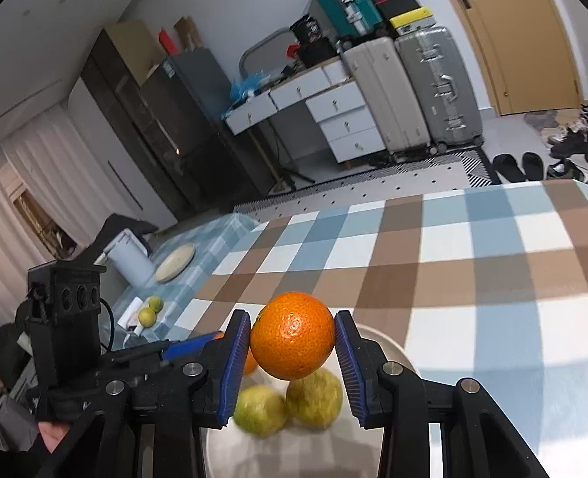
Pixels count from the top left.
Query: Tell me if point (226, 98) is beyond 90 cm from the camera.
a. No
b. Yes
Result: b. Yes
